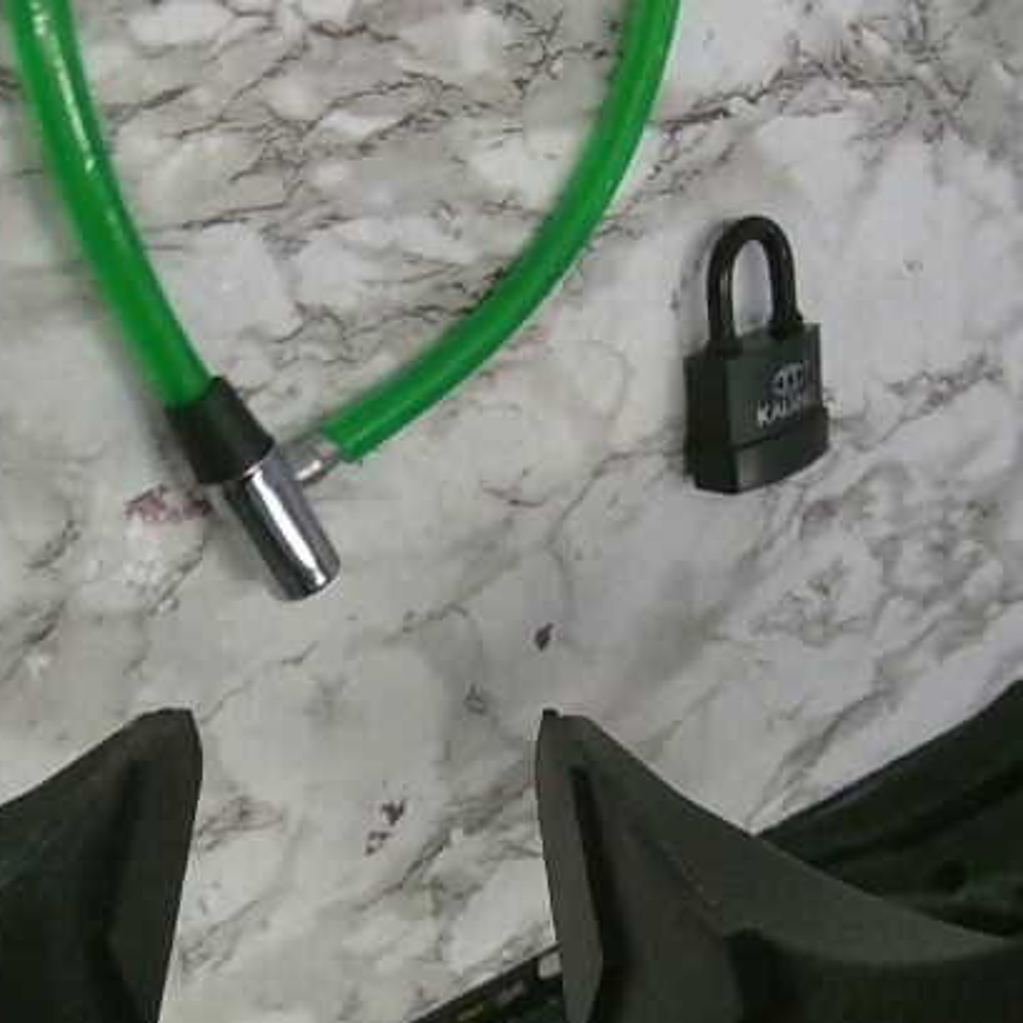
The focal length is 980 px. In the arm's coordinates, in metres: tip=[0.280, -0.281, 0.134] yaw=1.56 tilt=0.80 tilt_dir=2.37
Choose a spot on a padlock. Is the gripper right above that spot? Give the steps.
Padlock: pixel (756, 378)
Where the gripper would land: (99, 562)
Gap right in the image ≈ 0.220 m
Gap up in the image ≈ 0.035 m
Image right, in the arm's axes = (cos(yaw), sin(yaw)) = (cos(1.56), sin(1.56)) = (0.011, 1.000)
Image up, in the arm's axes = (-sin(yaw), cos(yaw)) = (-1.000, 0.011)
Move = gap right * image right + gap up * image up = 0.220 * (0.011, 1.000) + 0.035 * (-1.000, 0.011) = (-0.033, 0.220) m
New position = tip + move = (0.280, -0.281) + (-0.033, 0.220) = (0.247, -0.061) m
Length of the move = sqrt((-0.033)^2 + 0.220^2) = 0.222 m
Lined up (within 0.02 m)? 0.222 >= 0.02, so no
